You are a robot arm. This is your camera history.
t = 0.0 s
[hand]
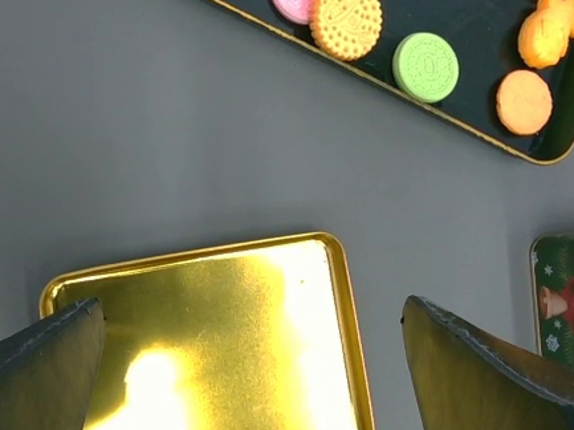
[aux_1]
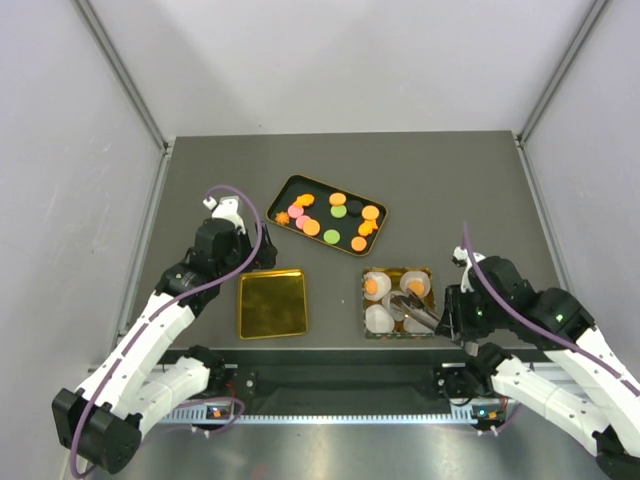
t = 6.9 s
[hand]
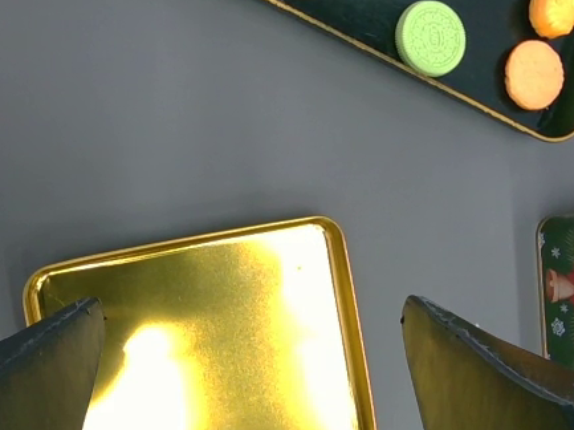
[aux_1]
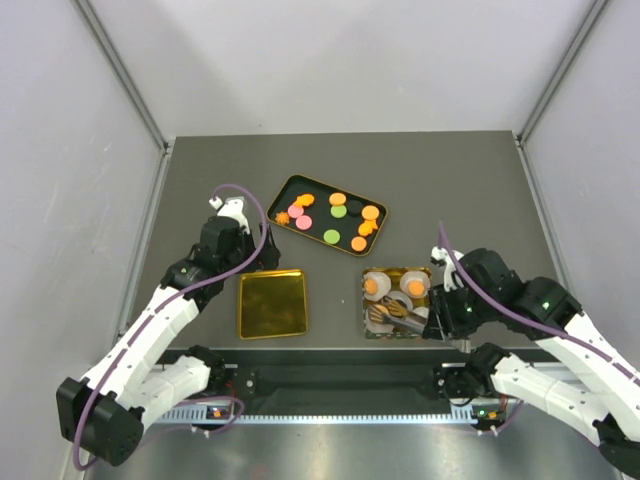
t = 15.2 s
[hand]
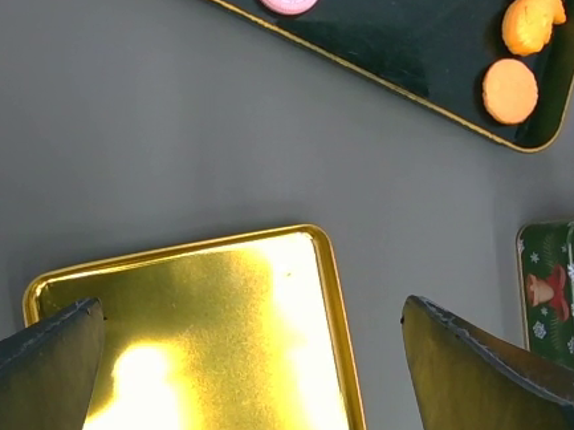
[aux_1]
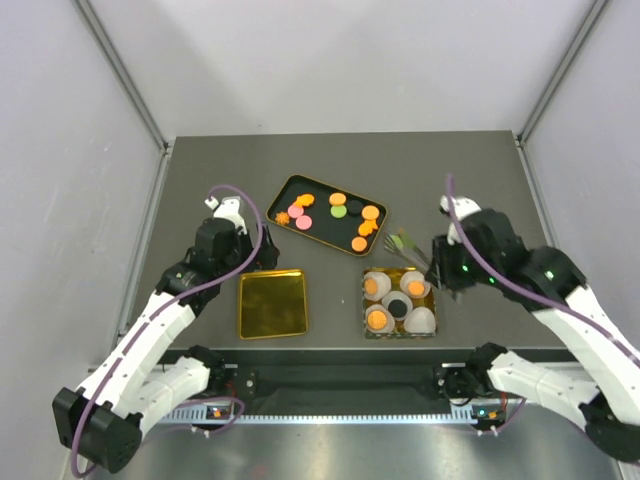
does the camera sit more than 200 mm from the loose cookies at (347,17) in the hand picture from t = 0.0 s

Yep

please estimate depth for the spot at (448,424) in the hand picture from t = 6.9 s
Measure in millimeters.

About 115 mm from the camera.

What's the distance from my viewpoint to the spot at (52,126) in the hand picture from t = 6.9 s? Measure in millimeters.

Depth: 260 mm.

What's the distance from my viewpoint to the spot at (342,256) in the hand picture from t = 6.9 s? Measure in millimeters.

It's roughly 304 mm from the lens.

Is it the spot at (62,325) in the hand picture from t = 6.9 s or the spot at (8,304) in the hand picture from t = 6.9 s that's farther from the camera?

The spot at (8,304) in the hand picture from t = 6.9 s lies farther out.

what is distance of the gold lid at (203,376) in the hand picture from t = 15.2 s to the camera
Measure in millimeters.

291 mm, roughly.

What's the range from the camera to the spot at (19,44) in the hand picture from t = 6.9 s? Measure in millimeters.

The depth is 256 mm.

